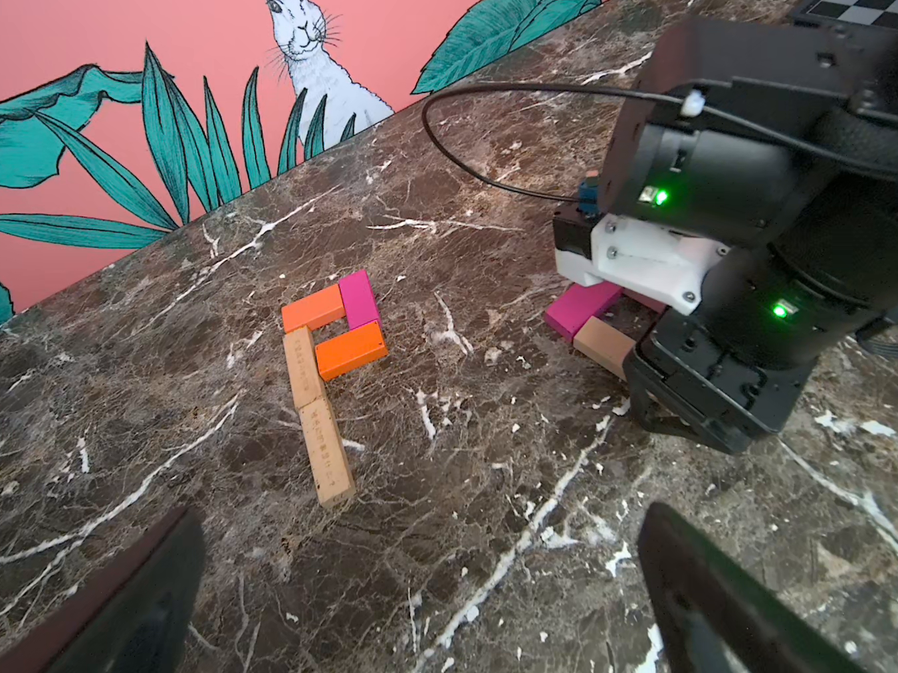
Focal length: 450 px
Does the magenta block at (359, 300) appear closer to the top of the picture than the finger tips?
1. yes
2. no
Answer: 1
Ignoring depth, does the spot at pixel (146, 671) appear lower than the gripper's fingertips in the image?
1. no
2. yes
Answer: 2
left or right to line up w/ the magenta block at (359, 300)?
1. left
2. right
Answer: 1
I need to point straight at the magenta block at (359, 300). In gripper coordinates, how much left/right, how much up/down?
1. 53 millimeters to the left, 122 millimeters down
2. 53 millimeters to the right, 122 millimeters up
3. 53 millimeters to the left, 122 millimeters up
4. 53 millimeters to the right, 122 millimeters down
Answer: 1
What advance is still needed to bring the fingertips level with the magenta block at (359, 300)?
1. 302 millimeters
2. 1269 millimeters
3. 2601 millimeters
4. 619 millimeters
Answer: 1
